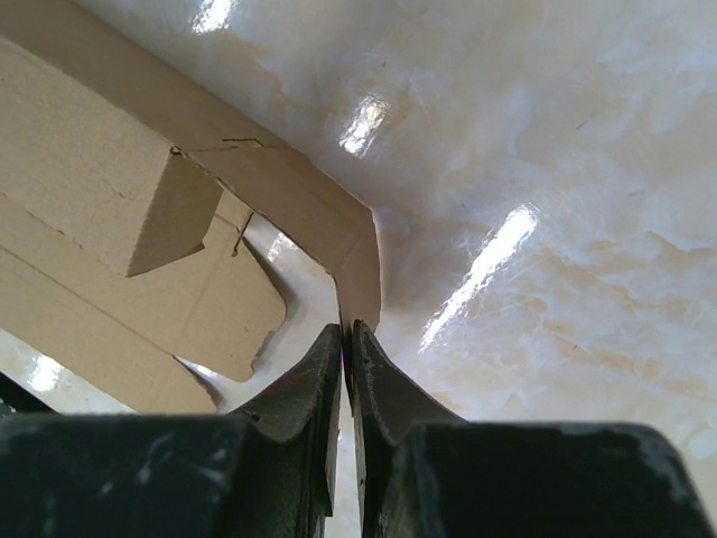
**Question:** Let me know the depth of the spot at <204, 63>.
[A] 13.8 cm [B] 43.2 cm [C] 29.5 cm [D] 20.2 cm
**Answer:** D

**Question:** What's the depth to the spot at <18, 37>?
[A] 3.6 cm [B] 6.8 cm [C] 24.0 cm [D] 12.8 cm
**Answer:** D

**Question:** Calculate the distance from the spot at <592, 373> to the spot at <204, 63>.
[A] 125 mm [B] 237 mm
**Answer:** B

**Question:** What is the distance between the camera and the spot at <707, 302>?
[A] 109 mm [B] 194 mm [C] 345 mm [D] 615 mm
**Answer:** B

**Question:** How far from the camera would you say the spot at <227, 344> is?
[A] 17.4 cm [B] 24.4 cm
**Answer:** B

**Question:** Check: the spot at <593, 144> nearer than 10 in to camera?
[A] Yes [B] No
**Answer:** A

